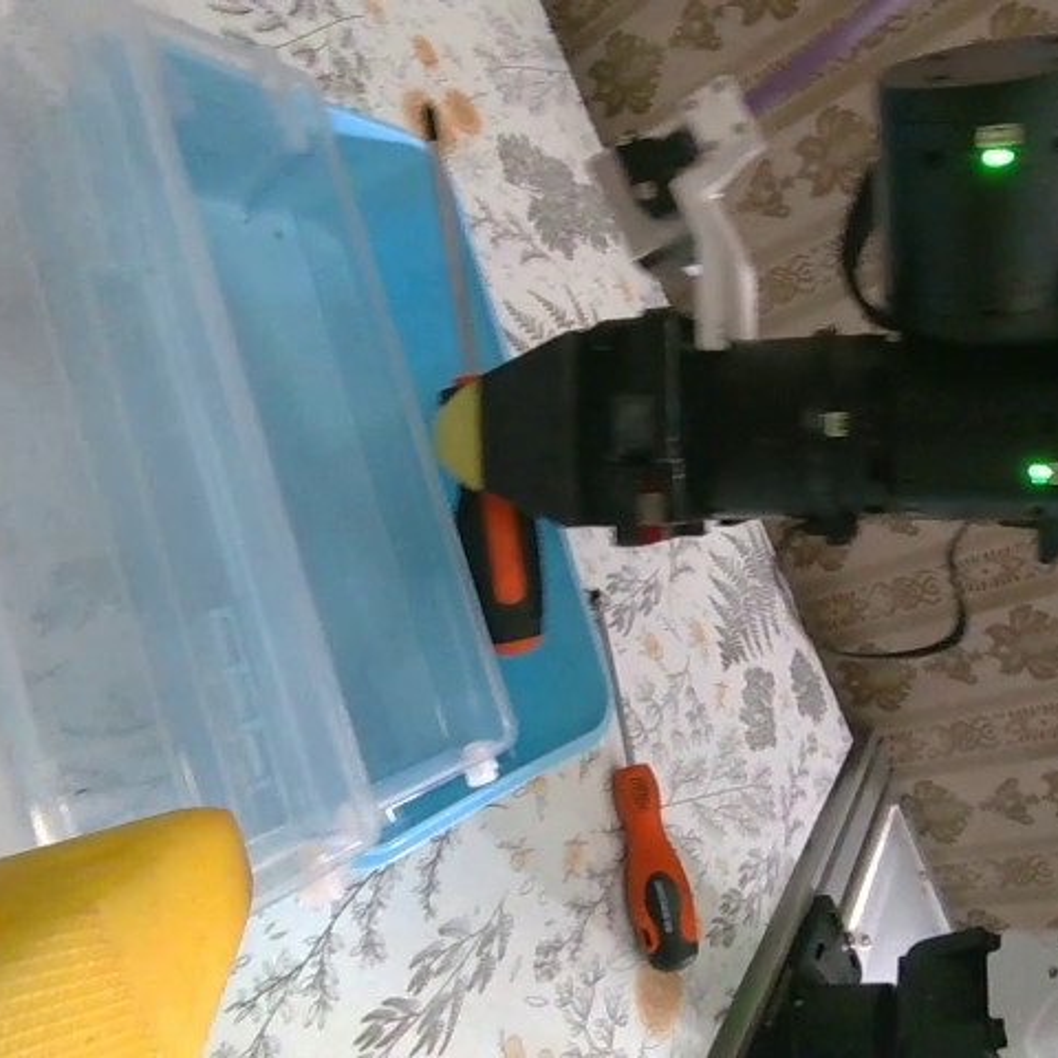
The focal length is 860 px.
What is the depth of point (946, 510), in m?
0.242
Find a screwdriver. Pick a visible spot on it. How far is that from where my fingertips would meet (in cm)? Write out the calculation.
Where the fingertips would meet: pixel (674, 844), depth ≈ 9.4 cm
Screwdriver: pixel (657, 882), depth ≈ 43.1 cm
Ahead = object depth - fingertip depth = 43.1 - 9.4 = 33.7 cm
Right of the fingertips ≈ -0.2 cm
Down from the fingertips ≈ 14.3 cm
Distance = √(ahead² + right² + down²) = √(33.7² + (-0.2)² + 14.3²) = 36.6 cm
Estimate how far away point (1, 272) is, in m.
0.276
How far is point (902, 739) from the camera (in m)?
0.774
